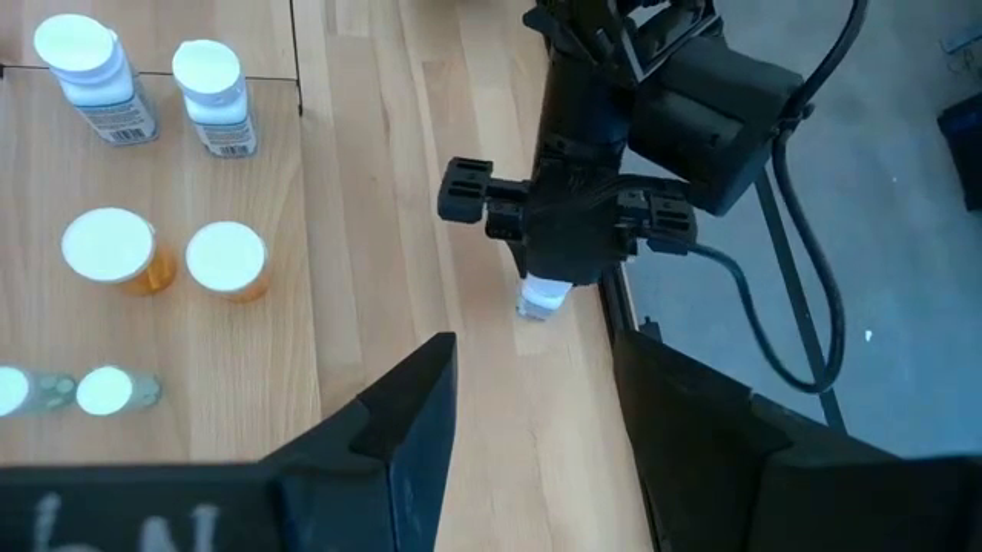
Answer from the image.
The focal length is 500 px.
Seen from the camera, would moving leftward make the gripper's sideways miss of the white bottle at [80, 48] worse?
no
Suppose a half-photo thumbnail must include the white bottle at [80, 48]. Which half, left or right, should it show?
left
With y growing downward, would a filter keeping objects whose y is greater than the y of the white cap at [108, 239] keep the white bottle at [80, 48]?
no
